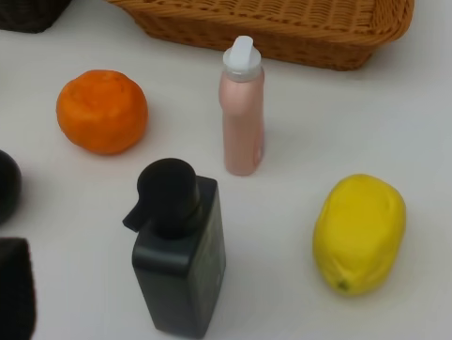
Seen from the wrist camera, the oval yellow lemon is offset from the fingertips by 0.07 m right.
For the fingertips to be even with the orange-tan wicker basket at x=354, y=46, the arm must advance 0.39 m.
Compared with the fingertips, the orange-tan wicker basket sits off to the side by 0.10 m right.
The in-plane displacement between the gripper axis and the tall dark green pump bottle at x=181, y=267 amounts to 0.04 m left and 0.11 m down.
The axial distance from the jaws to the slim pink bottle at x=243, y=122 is 0.29 m.
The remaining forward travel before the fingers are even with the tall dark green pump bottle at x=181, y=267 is 0.15 m.
